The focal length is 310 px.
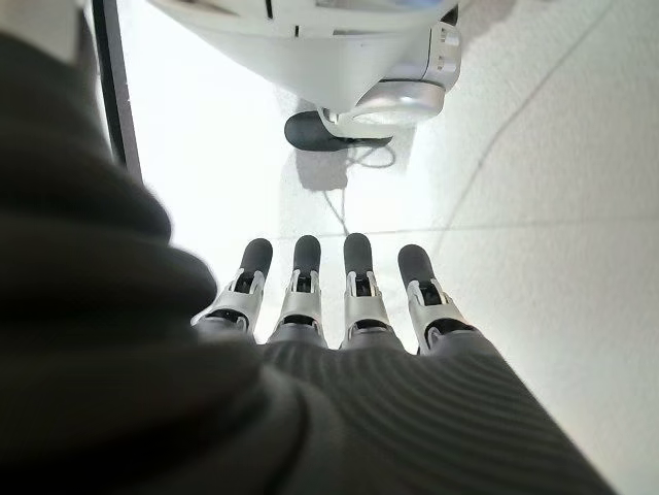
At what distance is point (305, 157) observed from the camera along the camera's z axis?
1.571 feet

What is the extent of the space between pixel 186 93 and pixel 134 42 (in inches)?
4.46

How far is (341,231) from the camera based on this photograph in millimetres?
487

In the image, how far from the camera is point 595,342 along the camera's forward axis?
0.439 meters

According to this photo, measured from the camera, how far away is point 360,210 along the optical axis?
0.477 meters

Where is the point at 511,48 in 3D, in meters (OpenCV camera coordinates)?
(0.276, -0.266, 0.397)

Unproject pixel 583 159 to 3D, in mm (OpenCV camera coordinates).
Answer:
(377, -122, 404)

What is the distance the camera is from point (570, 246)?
42.3 cm

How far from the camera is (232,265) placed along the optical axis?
51.8cm

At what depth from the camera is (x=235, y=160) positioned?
19.40 inches

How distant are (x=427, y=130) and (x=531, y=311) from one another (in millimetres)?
308

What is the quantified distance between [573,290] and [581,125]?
0.227m

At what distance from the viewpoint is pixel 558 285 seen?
435 mm

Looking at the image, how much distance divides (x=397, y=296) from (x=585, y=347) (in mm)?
279

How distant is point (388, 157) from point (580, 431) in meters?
0.524

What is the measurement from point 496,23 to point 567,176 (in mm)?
226

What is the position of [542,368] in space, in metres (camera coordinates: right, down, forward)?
(0.364, 0.180, 0.459)

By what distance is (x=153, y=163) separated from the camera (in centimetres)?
50.4
